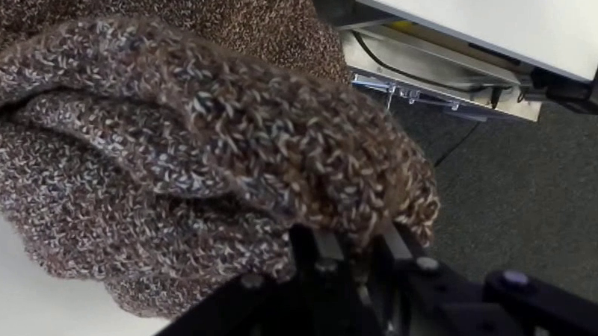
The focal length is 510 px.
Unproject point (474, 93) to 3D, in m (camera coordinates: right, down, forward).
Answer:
(0.426, -0.182, 1.314)

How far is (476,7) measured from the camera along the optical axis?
66.0 centimetres

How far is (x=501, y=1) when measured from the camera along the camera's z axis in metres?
0.681

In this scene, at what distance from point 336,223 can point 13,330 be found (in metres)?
0.428

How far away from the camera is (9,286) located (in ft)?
1.461

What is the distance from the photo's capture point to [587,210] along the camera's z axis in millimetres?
2121

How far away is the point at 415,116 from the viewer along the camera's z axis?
5.324ft

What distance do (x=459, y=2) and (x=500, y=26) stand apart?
7.8 cm

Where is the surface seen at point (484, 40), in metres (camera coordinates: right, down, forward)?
(0.230, -0.160, 0.676)

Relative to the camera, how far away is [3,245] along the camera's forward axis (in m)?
0.437

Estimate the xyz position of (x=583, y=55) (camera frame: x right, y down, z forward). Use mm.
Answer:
(403, -160, 783)

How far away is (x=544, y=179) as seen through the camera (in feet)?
6.485

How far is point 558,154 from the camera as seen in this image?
6.539ft

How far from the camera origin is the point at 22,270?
1.472 ft
